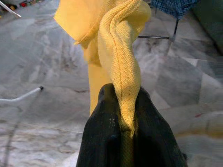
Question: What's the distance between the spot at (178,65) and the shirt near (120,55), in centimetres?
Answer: 123.4 cm

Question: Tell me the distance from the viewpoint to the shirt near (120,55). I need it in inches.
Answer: 2.8 in

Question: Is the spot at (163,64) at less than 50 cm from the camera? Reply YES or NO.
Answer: NO

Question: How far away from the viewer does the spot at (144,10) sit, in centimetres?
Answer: 9.4 cm

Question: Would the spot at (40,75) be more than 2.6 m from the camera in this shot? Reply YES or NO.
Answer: NO

